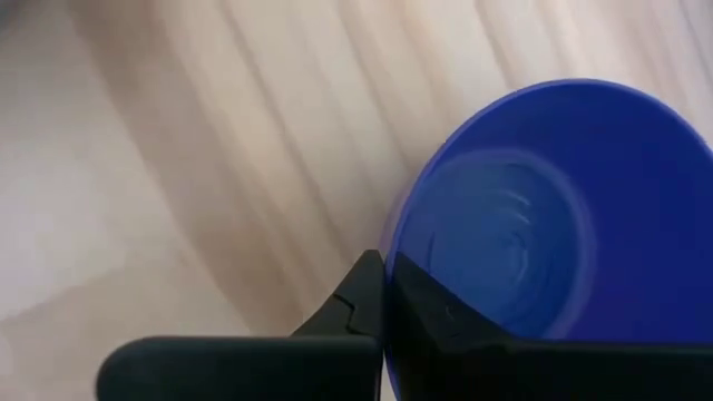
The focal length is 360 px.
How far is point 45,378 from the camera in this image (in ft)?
0.420

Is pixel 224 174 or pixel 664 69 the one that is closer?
pixel 224 174

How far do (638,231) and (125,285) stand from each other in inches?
7.41

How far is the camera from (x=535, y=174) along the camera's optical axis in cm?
13.6

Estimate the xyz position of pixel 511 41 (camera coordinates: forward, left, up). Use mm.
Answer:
(158, -69, 70)

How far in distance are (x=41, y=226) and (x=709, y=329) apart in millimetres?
228

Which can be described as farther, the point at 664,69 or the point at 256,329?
the point at 664,69

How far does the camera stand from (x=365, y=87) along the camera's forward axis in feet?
0.483

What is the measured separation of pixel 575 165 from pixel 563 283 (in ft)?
0.154

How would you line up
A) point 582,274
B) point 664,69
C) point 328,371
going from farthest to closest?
point 664,69 → point 582,274 → point 328,371

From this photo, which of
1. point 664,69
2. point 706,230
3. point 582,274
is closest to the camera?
point 706,230

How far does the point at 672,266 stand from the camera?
123mm

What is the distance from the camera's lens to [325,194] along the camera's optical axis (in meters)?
0.144

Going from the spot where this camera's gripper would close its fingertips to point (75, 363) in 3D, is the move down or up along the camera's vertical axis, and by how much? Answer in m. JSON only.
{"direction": "down", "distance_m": 0.040}

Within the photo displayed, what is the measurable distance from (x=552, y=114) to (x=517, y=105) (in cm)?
1.6

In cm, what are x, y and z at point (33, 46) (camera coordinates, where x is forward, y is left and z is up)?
(12.7, 11.3, 5.5)

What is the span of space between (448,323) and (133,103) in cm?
13.3

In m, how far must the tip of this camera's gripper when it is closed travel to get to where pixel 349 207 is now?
0.042

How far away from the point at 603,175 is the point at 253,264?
0.133 meters

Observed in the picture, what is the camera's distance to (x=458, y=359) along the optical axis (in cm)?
5.1

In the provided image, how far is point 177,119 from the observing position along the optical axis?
13.5 cm

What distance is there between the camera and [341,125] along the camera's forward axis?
0.145 m

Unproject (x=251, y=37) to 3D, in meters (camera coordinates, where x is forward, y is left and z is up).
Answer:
(0.140, 0.040, 0.064)

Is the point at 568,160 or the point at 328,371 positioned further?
the point at 568,160

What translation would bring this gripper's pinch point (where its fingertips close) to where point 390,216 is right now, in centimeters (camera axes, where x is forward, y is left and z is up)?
(3.9, -0.4, 1.3)

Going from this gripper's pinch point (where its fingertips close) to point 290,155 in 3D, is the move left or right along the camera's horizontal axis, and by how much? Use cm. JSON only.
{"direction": "left", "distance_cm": 3.5}

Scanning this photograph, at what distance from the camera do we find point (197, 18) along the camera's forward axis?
0.447 feet
